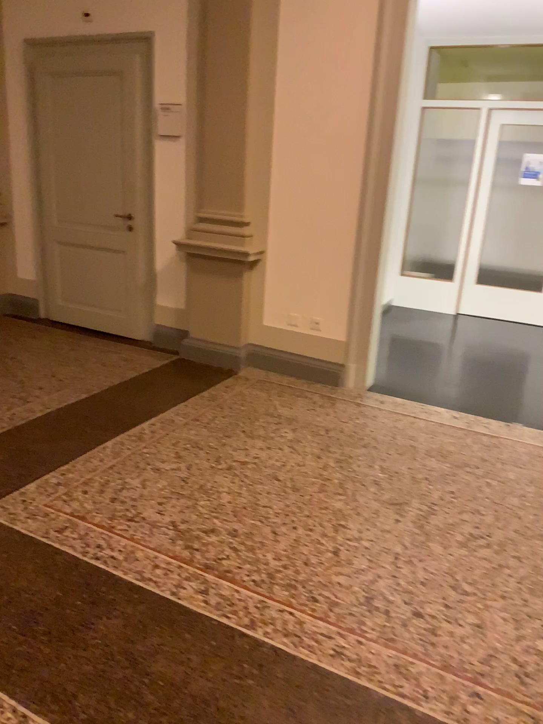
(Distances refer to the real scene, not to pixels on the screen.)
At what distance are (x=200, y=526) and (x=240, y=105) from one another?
2834 millimetres

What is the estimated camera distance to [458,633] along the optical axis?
199 centimetres

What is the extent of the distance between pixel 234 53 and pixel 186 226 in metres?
1.19

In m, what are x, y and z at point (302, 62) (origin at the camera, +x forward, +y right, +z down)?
(3.80, 0.20, -1.84)

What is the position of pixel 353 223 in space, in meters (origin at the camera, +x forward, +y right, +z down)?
(3.90, 0.54, -0.85)

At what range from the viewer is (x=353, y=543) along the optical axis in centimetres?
244

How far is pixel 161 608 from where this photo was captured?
6.63ft

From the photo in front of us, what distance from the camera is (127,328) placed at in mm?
4910

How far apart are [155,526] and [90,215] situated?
3.15 m

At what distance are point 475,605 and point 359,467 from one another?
104cm

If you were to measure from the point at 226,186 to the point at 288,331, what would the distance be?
1099mm

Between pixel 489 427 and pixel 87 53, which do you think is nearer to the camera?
pixel 489 427

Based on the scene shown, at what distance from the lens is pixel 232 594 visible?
6.90 ft

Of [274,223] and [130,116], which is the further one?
[130,116]

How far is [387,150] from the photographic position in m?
3.74

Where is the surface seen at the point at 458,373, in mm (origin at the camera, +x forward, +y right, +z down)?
(4484, 1398, 143)

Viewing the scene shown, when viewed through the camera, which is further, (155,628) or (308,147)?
(308,147)

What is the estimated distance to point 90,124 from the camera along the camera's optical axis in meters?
4.63

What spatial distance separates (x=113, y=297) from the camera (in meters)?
4.94

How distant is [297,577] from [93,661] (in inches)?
30.1

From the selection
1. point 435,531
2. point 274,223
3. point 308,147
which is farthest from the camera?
point 274,223

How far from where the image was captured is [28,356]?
4402 millimetres

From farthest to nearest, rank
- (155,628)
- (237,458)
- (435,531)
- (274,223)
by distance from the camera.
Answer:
(274,223) → (237,458) → (435,531) → (155,628)
